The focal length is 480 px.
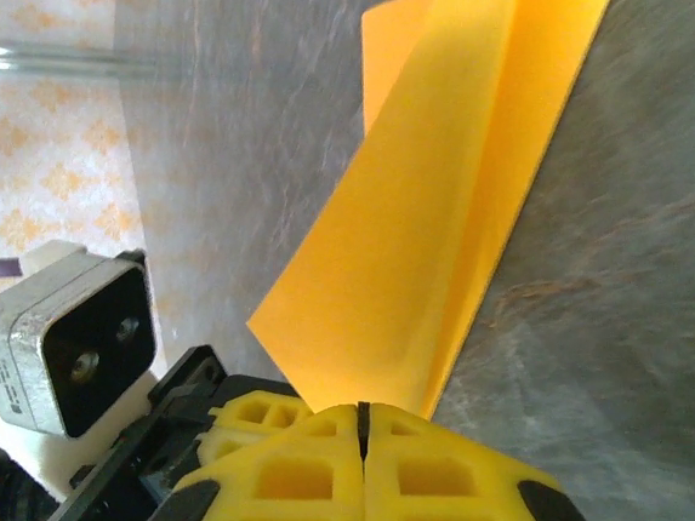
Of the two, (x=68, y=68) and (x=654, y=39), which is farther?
(x=68, y=68)

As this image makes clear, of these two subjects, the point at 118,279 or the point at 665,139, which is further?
the point at 118,279

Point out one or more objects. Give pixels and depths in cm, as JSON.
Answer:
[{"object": "paper", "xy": [460, 182], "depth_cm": 11.2}]

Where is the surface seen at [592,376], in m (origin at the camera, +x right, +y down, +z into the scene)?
(0.049, 0.023, 0.093)

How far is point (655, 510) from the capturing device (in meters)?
0.085

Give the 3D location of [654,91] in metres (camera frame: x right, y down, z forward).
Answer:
(0.051, -0.028, 0.075)

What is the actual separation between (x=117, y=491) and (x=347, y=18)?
0.165 m

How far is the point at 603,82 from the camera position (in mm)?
82

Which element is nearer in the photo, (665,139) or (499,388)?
(665,139)

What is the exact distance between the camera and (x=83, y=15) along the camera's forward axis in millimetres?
677

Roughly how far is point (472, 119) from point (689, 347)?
6.2 centimetres

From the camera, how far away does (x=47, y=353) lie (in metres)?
0.123

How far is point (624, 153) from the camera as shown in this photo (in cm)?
8.1

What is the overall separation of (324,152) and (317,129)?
0.40 inches

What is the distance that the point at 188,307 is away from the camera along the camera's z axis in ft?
1.530

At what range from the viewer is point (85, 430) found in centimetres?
14.2

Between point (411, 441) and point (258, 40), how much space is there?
0.662 feet

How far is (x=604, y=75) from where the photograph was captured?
82mm
